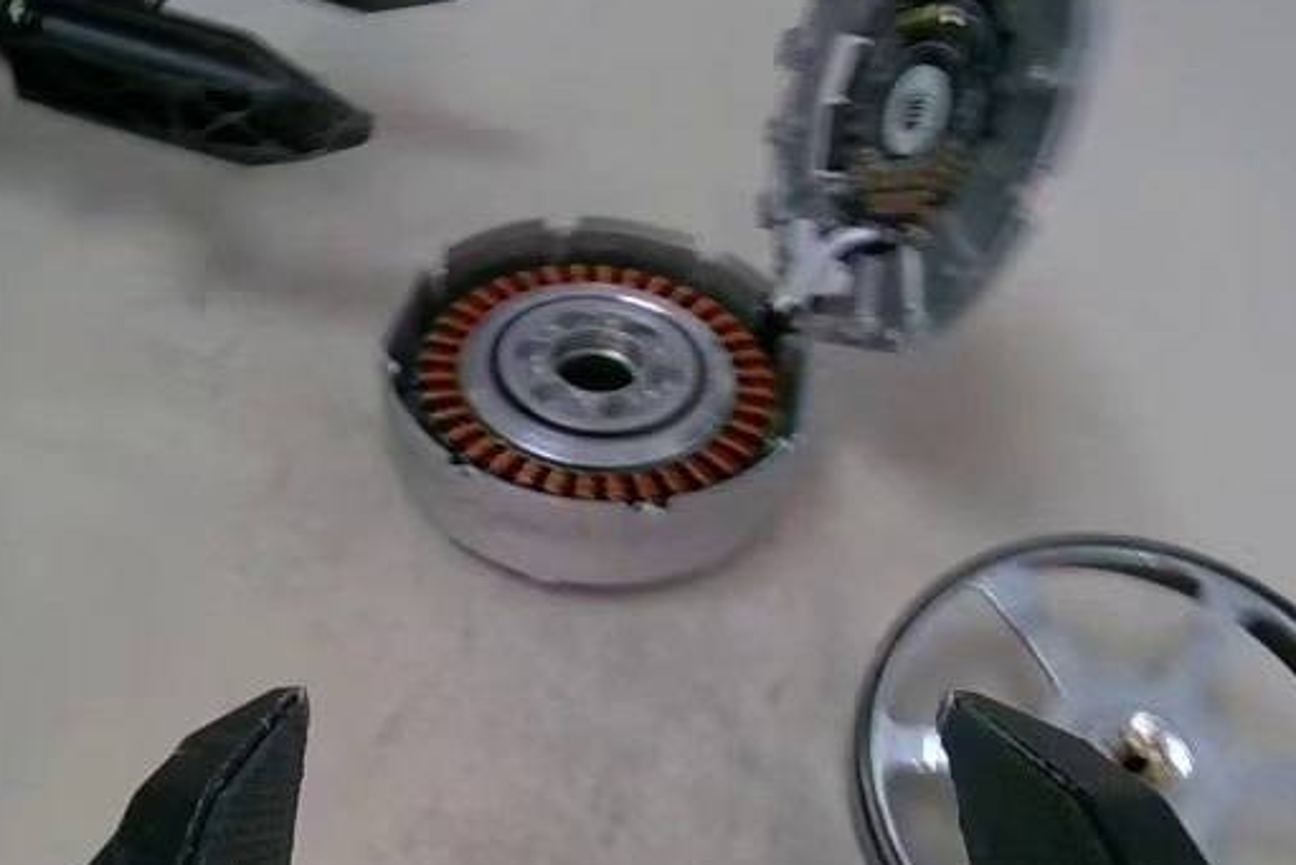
* **the disc at (594, 379) - width:** 3in
* **the lid at (932, 87)/the disc at (594, 379) farther from lens:** the disc
* **the lid at (932, 87) → the disc at (594, 379) length:** 3in
